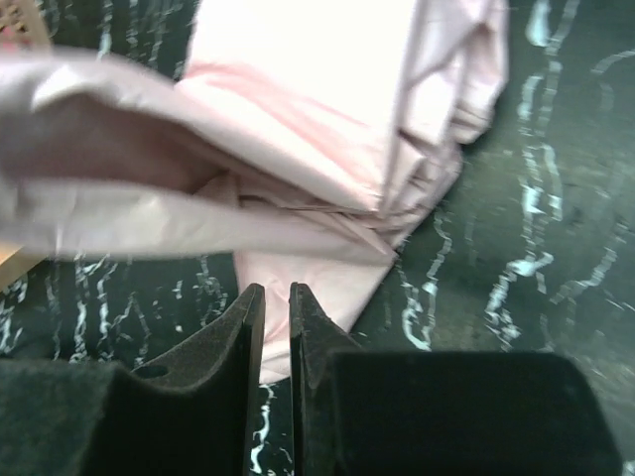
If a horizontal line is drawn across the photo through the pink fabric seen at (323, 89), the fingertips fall below it.
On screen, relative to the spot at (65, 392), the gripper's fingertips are higher.
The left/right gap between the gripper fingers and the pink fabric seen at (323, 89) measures 2.1 centimeters right.
